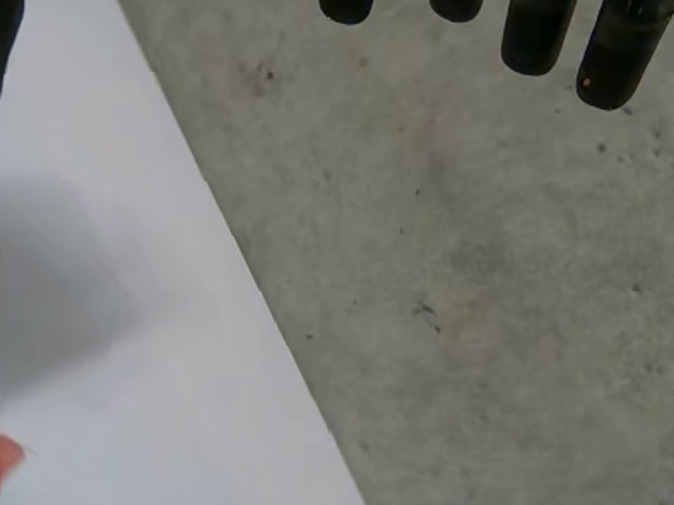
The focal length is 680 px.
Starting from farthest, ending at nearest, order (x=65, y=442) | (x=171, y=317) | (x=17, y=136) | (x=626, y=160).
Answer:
(x=626, y=160), (x=171, y=317), (x=17, y=136), (x=65, y=442)

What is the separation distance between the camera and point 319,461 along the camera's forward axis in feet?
1.568

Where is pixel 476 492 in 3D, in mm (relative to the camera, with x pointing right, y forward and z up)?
(106, 511, -182)

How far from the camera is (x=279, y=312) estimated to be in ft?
1.691

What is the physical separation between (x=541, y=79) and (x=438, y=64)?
0.226ft

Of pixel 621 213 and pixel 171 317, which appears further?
pixel 621 213

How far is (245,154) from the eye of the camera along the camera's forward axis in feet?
1.636

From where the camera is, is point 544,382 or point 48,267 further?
point 544,382

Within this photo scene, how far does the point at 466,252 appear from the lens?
0.481m

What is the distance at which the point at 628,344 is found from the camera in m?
0.471

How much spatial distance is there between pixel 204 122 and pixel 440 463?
31.2cm

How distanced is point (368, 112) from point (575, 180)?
0.149 meters

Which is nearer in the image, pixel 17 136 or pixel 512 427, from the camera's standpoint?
pixel 17 136

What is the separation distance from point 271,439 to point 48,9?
28.8 cm

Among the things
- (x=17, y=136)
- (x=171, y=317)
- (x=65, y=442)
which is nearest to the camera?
(x=65, y=442)

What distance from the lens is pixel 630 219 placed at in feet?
1.496

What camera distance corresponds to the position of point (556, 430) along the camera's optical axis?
49.2 cm

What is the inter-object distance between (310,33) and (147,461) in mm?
312

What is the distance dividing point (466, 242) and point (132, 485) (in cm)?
28.8

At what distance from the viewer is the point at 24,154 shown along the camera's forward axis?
0.304 metres

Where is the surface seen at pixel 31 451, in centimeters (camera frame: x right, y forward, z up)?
(-10.8, 23.5, -7.0)

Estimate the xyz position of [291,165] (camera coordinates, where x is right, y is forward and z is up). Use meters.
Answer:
(-0.033, 0.494, 0.064)

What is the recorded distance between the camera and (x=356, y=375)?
51.3cm
